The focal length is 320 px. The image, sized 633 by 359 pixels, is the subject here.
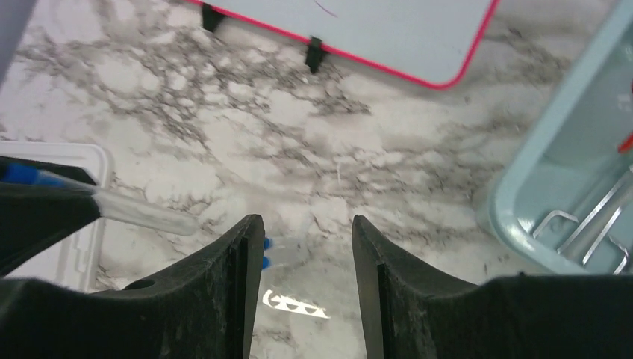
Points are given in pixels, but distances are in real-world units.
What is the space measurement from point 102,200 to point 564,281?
0.161 meters

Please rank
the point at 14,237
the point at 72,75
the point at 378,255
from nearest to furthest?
the point at 378,255, the point at 14,237, the point at 72,75

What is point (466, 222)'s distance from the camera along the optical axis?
33.2 cm

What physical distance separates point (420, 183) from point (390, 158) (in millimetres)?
42

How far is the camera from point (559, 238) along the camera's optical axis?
30.9 centimetres

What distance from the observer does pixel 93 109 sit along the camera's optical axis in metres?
0.446

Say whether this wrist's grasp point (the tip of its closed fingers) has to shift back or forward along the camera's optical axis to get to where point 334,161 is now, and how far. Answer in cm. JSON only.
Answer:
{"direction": "forward", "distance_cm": 22.0}

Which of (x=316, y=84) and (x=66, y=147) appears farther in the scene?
(x=66, y=147)

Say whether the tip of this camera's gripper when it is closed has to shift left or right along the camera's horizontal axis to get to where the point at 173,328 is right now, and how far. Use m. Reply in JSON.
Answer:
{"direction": "left", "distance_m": 0.021}

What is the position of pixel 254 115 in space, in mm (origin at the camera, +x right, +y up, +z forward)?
(-79, 80, 397)

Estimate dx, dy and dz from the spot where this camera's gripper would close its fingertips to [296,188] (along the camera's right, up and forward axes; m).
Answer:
(-0.020, 0.011, 0.223)

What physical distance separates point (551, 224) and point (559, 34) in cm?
20.4

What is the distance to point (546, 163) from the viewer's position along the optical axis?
323 mm

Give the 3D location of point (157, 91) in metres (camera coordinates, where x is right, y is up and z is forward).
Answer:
(-0.215, 0.119, 0.430)

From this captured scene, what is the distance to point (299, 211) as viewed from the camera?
36.8 cm

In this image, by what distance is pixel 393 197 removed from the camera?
0.350m

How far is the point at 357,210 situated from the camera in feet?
1.167

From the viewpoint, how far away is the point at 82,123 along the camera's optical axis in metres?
0.446

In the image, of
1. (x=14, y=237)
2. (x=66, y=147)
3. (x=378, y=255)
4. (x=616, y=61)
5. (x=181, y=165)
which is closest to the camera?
(x=378, y=255)

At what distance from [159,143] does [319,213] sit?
0.229 meters

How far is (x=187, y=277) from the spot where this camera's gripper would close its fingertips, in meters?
0.076

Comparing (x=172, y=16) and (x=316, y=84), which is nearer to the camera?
(x=316, y=84)

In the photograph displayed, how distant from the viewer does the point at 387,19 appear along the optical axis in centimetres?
31.2

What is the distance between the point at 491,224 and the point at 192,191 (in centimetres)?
32.8

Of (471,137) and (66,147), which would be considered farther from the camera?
(66,147)

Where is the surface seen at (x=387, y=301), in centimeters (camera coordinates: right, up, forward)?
(1.5, -2.7, 7.3)

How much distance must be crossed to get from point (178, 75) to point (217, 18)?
90 mm
